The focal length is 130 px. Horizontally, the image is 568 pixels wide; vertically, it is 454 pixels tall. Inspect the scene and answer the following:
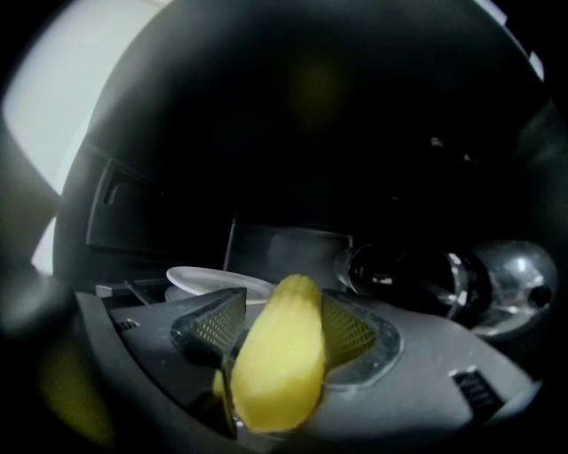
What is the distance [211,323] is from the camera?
0.06 m

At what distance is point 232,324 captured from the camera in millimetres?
88

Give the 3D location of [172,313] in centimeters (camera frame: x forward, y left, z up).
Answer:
(5.1, 5.9, -4.7)

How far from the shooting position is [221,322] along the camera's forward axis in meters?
0.07

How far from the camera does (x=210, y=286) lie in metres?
0.17

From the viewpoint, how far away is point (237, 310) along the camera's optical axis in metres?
0.09

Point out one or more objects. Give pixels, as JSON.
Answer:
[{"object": "smooth yellow corn cob", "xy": [276, 367]}]

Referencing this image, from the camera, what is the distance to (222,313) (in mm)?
74

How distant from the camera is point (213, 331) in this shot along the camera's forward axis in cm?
6.5

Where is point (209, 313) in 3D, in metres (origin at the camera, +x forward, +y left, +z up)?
(0.063, 0.042, -0.051)

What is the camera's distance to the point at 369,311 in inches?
2.51
